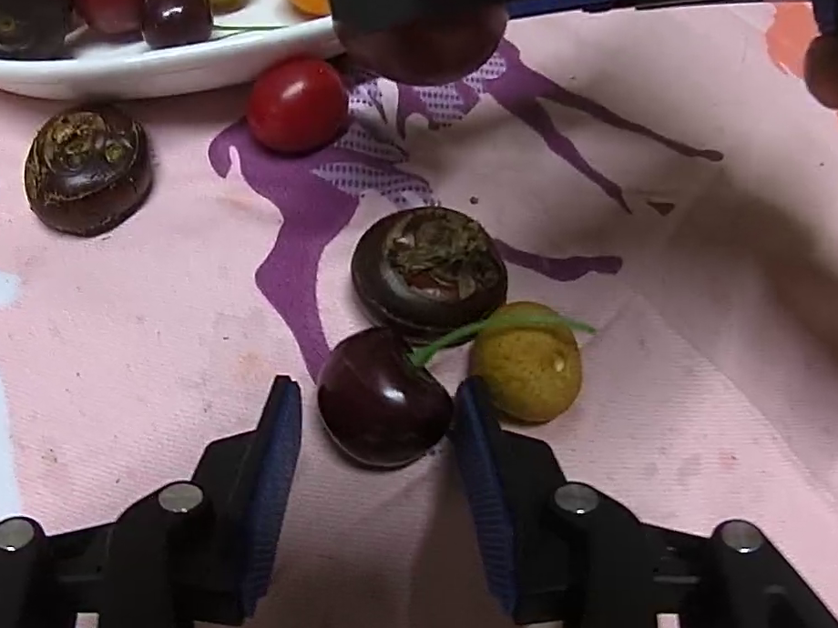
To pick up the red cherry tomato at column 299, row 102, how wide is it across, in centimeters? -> I'd say 3.3 cm.
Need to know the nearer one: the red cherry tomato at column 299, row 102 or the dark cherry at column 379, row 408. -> The dark cherry is nearer the lens.
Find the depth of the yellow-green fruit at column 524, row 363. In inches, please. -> About 4.5 in from the camera.
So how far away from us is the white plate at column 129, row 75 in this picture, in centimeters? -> 14.5 cm, roughly.
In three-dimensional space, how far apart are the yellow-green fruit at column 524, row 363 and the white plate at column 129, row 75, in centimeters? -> Around 13.0 cm, point to point.
